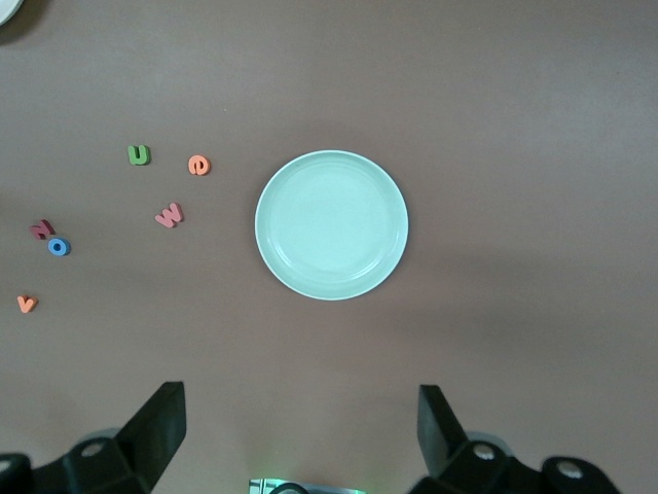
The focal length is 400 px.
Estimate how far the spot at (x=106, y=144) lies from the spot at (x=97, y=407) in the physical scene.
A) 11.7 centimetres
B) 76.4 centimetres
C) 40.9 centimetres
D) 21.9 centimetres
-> C
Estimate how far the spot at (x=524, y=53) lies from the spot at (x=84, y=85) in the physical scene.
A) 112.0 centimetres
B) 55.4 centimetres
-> B
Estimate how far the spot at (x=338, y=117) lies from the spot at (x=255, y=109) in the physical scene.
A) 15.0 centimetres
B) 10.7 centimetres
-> B
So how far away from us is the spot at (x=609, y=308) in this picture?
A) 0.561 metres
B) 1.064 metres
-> A
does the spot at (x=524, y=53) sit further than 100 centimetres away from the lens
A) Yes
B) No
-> B
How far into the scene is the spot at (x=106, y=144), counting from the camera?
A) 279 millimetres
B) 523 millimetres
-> B
